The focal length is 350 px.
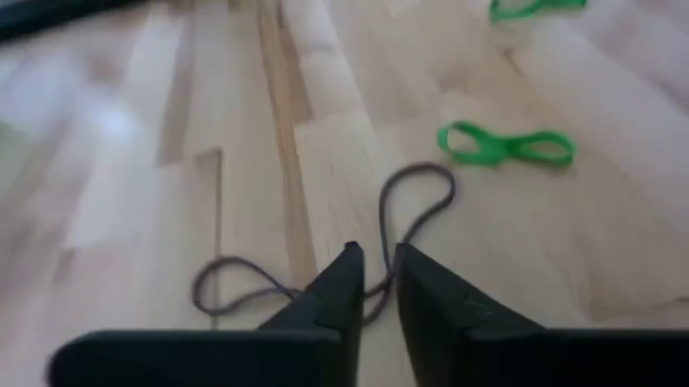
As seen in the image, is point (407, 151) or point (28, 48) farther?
point (28, 48)

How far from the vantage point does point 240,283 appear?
0.148m

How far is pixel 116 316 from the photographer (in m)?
0.150

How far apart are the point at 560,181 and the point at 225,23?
29.6 cm

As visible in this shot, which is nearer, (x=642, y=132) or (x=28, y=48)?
(x=642, y=132)

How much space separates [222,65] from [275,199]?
0.149 metres

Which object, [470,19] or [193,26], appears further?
[193,26]

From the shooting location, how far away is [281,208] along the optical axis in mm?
169

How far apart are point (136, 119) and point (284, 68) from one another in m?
0.110

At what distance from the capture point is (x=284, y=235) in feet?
0.520

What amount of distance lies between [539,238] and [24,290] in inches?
9.32

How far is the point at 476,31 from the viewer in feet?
0.743

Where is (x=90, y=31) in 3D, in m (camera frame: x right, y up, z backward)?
(-0.268, 0.173, -0.361)

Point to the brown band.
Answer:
(382, 213)

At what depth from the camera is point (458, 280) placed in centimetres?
7.9

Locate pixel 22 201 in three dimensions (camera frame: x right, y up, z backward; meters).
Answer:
(-0.199, -0.003, -0.212)

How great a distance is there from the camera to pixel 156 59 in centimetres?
29.2

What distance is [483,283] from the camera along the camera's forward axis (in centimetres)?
12.9
